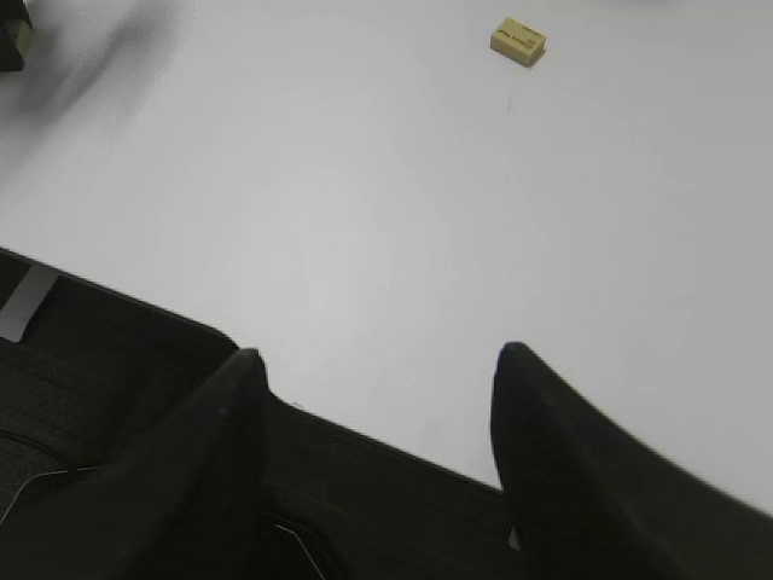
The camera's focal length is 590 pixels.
How far do I shift left or right to line up with the yellow eraser block at pixel column 513, row 39?
A. right by 9.3 cm B. left by 9.3 cm
-> A.
Along the approach vector, what's the offset from the TCP to the yellow eraser block at pixel column 513, row 39?
A. 19.3 cm B. 53.9 cm C. 32.3 cm D. 90.1 cm
-> C.
I'm the arm. In my wrist camera, how far is the yellow eraser block at pixel column 513, row 39 above or below where I'm pointing?
A. down by 4.8 cm B. up by 4.8 cm
-> B.
